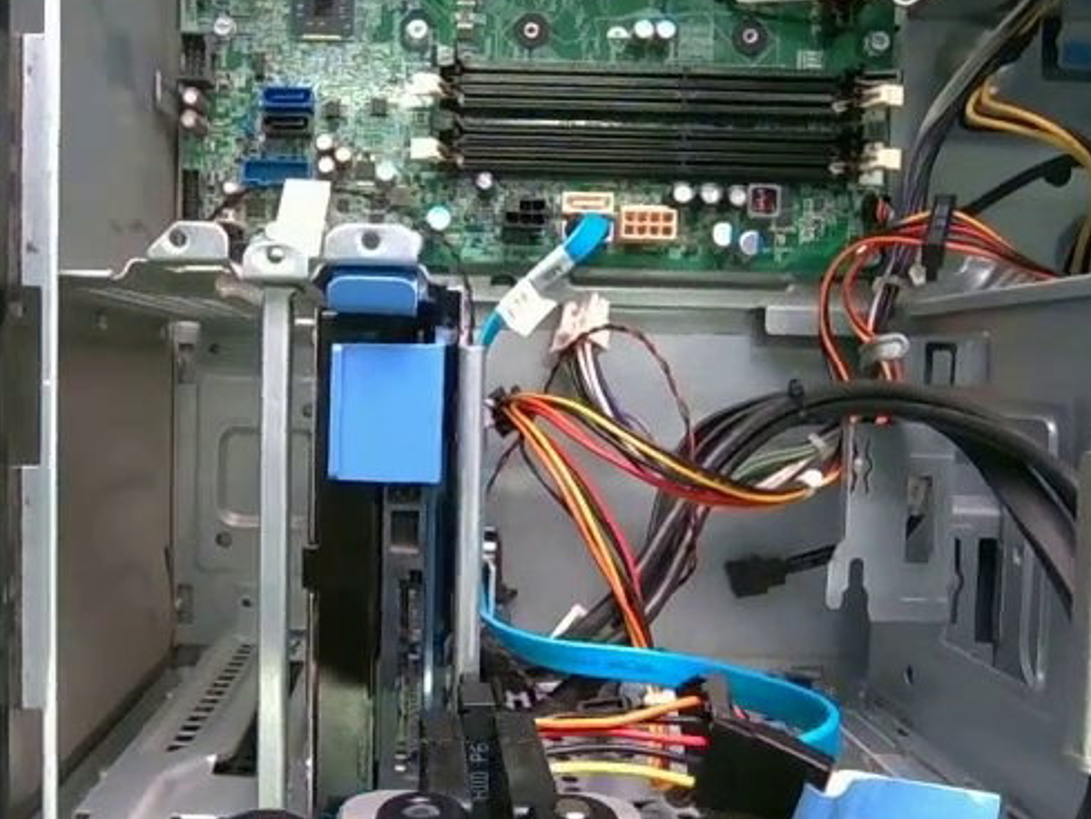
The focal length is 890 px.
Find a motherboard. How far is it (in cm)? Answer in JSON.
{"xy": [509, 50], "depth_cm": 30.4}
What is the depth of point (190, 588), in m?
0.325
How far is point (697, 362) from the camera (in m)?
0.319
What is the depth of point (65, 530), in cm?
22.0
